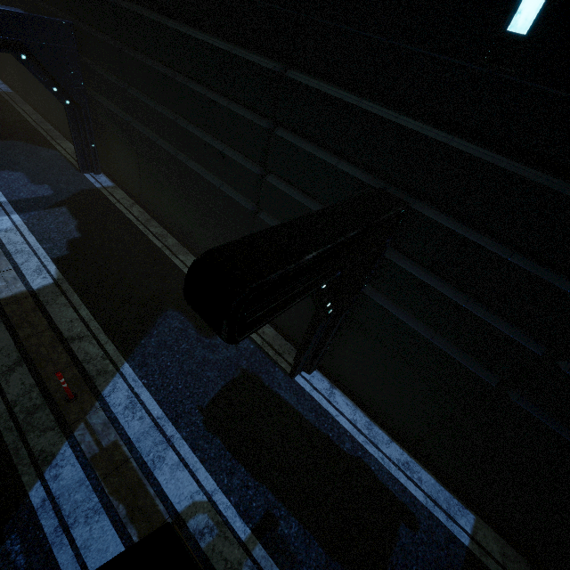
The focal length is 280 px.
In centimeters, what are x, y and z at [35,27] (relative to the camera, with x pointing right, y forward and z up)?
(-749, 854, 773)

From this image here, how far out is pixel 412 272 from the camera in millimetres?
4871

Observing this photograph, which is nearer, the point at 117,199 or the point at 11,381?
the point at 11,381

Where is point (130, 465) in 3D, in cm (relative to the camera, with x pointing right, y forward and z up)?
(-284, 523, -331)

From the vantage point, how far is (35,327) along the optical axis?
21.9ft

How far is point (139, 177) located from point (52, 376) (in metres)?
7.53

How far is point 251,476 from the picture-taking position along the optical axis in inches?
219

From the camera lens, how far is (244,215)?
7.18 meters

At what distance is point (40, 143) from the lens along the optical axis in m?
12.9

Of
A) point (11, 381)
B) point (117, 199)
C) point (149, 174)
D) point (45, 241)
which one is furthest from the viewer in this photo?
point (117, 199)

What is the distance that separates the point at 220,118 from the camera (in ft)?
21.1

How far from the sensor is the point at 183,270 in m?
9.23

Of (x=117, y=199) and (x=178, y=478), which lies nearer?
(x=178, y=478)

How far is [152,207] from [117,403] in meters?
7.46

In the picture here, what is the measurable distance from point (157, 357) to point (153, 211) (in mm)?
6394

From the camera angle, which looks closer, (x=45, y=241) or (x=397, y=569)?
(x=397, y=569)

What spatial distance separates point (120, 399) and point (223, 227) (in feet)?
16.4

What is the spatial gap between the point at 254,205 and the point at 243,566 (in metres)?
6.96

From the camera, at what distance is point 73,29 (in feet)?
29.9

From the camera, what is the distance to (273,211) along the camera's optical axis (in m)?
6.45

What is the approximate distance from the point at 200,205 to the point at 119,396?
18.2 feet

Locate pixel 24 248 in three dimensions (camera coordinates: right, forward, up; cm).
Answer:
(-761, 833, 108)

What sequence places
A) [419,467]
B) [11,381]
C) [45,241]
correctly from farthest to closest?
[45,241]
[419,467]
[11,381]
